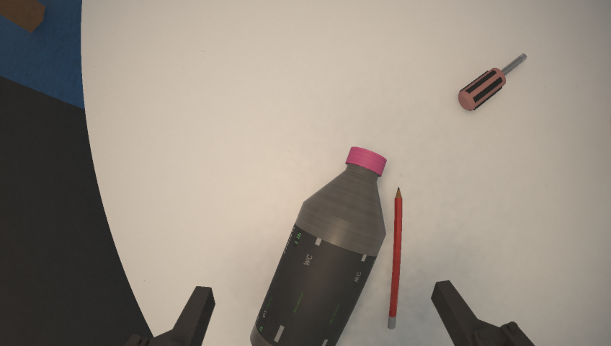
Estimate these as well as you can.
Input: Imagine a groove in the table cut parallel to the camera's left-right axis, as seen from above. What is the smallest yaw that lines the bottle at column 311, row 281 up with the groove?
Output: 68°
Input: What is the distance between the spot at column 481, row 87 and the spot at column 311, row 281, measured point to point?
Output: 9.0 inches
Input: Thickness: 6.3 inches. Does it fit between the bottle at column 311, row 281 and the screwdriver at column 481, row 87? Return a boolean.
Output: false
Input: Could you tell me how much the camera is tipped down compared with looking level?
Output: 83°
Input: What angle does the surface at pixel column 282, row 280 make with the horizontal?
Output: 48°
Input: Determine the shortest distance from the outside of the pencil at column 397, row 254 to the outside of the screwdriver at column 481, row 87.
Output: 4.0 inches
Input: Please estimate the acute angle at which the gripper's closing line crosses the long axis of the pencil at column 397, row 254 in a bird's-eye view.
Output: 89°
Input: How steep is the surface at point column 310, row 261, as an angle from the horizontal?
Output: 22°
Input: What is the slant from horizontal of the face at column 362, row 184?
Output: 32°
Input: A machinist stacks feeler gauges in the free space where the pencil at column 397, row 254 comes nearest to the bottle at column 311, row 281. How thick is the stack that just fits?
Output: 0.9 inches
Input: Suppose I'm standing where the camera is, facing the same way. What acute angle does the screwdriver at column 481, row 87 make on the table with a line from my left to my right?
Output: 34°
